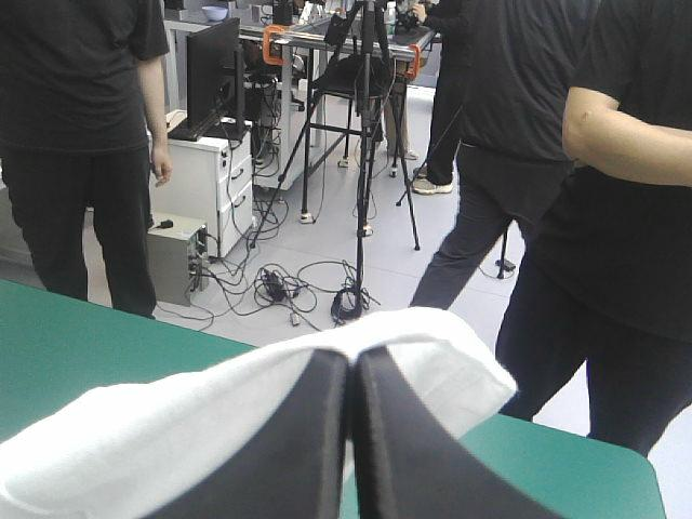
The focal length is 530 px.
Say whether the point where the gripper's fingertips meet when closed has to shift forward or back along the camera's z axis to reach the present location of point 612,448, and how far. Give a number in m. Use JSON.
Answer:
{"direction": "forward", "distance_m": 0.668}

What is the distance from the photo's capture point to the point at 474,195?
5.420 feet

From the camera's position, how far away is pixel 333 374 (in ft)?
0.321

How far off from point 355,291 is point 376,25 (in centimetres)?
119.0

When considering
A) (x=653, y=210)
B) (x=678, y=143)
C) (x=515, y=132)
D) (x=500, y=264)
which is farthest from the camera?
(x=500, y=264)

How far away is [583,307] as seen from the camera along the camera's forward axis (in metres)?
1.083

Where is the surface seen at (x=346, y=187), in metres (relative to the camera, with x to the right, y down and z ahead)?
(0.008, -0.320, 3.621)

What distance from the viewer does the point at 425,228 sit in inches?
128.72

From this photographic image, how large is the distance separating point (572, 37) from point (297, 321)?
155.7 centimetres

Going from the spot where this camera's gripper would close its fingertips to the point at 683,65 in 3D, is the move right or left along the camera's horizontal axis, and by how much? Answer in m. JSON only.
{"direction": "right", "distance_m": 0.464}

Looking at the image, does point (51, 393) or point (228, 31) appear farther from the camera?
point (228, 31)

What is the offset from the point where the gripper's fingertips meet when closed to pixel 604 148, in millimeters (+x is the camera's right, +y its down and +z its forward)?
(365, -154, 639)

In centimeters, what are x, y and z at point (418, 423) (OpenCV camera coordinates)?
(1.1, 2.9, 8.3)

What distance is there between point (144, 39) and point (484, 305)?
191.7 cm

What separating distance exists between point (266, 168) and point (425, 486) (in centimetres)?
319.5

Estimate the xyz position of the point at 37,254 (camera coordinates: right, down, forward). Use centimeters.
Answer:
(-89.9, 5.8, 157.3)

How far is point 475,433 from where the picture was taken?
795mm

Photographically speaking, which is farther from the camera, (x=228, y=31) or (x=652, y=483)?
(x=228, y=31)

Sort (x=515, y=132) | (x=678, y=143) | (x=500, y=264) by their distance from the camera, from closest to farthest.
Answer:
(x=678, y=143) < (x=515, y=132) < (x=500, y=264)

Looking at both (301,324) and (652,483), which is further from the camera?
(301,324)

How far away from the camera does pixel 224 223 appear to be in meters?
2.573

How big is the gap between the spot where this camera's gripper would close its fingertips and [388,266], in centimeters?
273.9

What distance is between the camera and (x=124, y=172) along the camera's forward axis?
4.919 ft

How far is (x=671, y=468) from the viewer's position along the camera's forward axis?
5.756 ft

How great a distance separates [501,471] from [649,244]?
458 mm

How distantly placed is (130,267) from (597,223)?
1376 mm

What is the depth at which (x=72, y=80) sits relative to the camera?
127.8 cm
